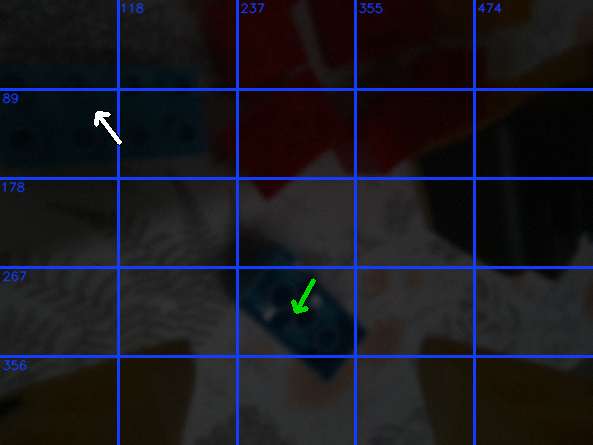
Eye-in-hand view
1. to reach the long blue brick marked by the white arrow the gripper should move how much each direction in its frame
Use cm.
Travel 6.9 cm left, 5.3 cm up and 5.4 cm forward.
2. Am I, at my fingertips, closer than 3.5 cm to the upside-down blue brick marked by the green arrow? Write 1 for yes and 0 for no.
0
